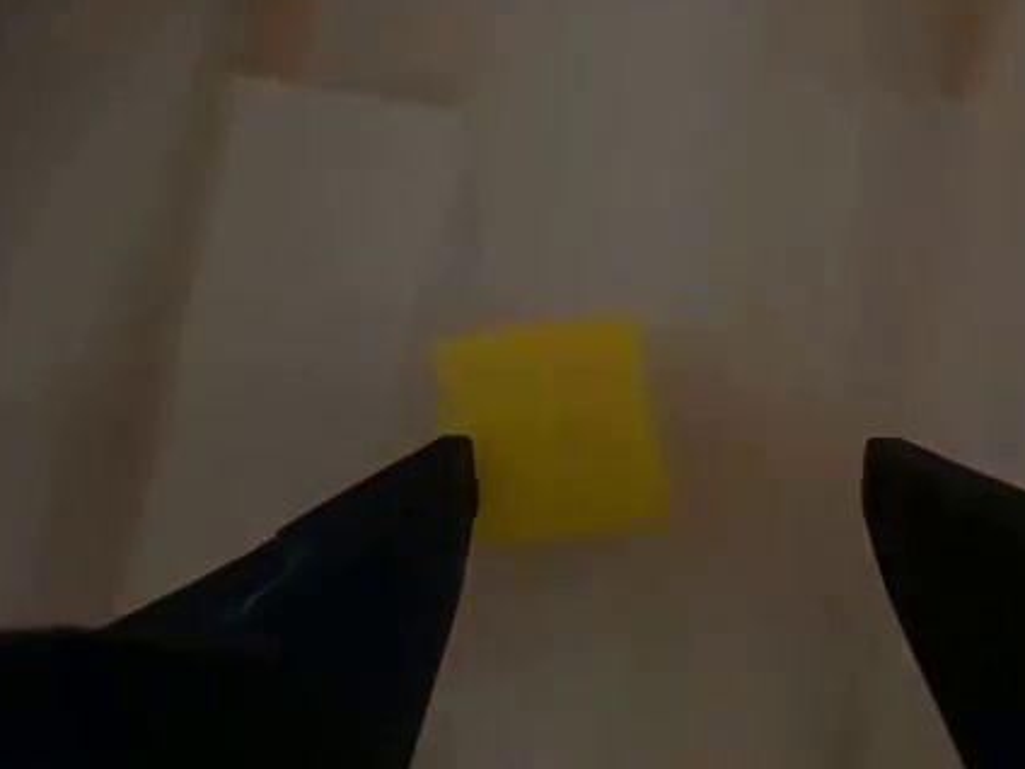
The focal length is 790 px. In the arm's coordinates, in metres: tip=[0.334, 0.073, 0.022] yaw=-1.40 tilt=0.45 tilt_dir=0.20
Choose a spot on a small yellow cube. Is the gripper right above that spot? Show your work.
Small yellow cube: pixel (549, 424)
Going straight down, the gripper lands at: (675, 469)
Offset right in the image ≈ -0.018 m
Offset up in the image ≈ 0.006 m
Image right, in the arm's axes = (cos(yaw), sin(yaw)) = (cos(-1.40), sin(-1.40)) = (0.170, -0.985)
Image up, in the arm's axes = (-sin(yaw), cos(yaw)) = (0.985, 0.170)
Move = offset right * image right + offset up * image up = -0.018 * (0.170, -0.985) + 0.006 * (0.985, 0.170) = (0.003, 0.019) m
Target = tip + move = (0.334, 0.073) + (0.003, 0.019) = (0.337, 0.092) m
Length of the move = sqrt(0.003^2 + 0.019^2) = 0.019 m
Lined up (within 0.02 m)? 0.019 < 0.02, so yes
